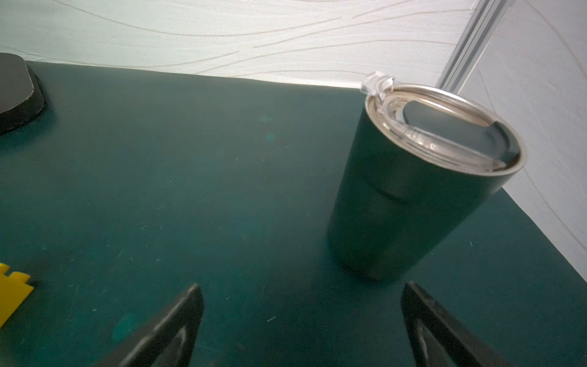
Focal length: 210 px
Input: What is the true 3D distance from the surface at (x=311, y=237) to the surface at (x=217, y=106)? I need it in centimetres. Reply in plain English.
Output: The surface at (x=311, y=237) and the surface at (x=217, y=106) sit about 26.2 cm from each other.
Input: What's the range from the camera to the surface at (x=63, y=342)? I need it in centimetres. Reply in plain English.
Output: The range from the camera to the surface at (x=63, y=342) is 13.1 cm.
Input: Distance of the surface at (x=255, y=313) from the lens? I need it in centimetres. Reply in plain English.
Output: The camera is separated from the surface at (x=255, y=313) by 15.4 cm.
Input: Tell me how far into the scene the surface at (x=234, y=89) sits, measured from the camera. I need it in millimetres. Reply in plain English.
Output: From the viewpoint of this photo, the surface at (x=234, y=89) is 387 mm away.
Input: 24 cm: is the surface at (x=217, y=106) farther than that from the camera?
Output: yep
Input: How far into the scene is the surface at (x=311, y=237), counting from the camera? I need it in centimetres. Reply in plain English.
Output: The surface at (x=311, y=237) lies at roughly 20.1 cm from the camera.
